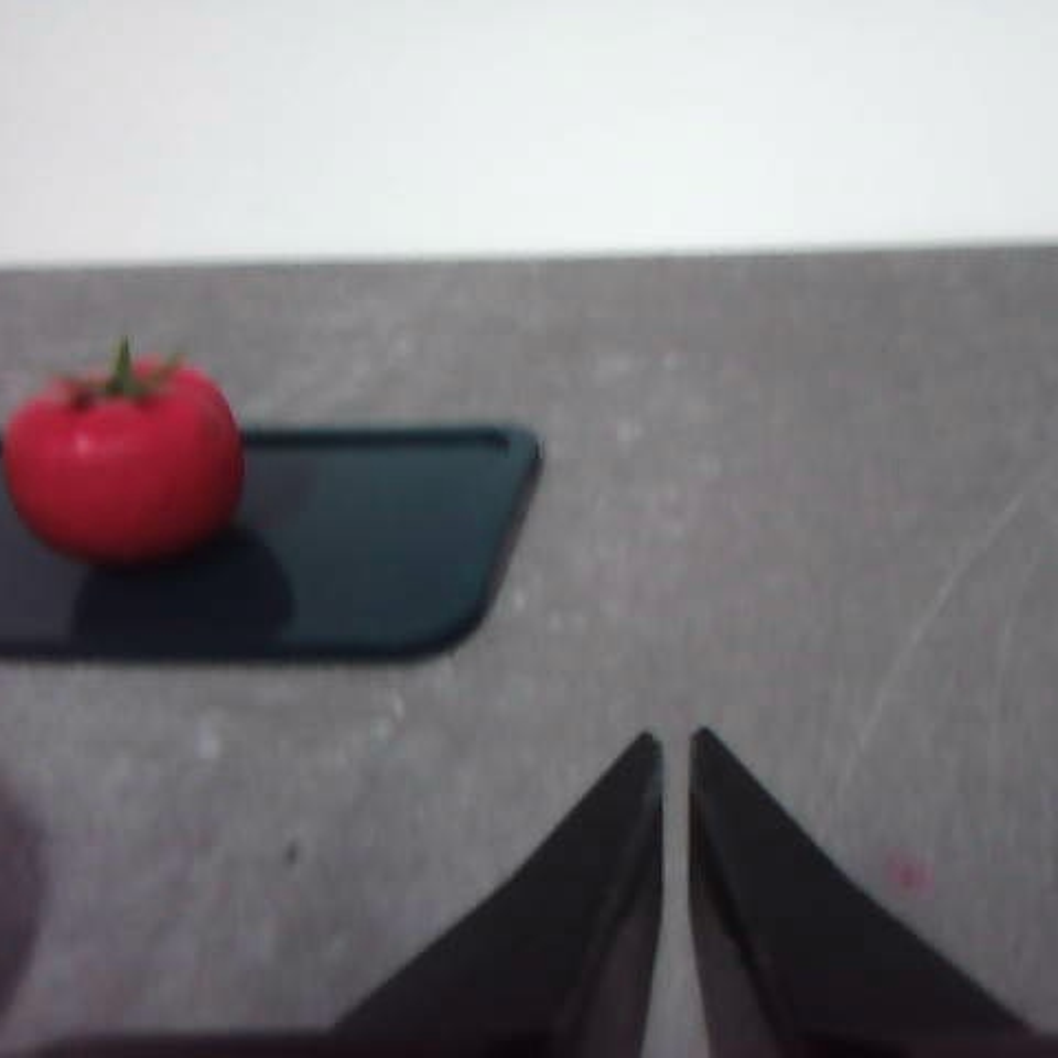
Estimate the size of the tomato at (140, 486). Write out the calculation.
Actual size ≈ 7.1 cm
Endpoints: (76, 379), (180, 553)
Size in pixels = sqrt((180 - 76)^2 + (553 - 379)^2) = 203 px
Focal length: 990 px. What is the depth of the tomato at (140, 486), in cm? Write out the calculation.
Distance = focal length * actual size / size in pixels = 990 * 7.1 / 203 = 34.6 cm
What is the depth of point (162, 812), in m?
0.277
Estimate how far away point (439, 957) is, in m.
0.075
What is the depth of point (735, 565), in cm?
36.6
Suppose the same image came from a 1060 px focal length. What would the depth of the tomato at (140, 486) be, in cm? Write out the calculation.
Distance = focal length * actual size / size in pixels = 1060 * 7.1 / 203 = 37.1 cm
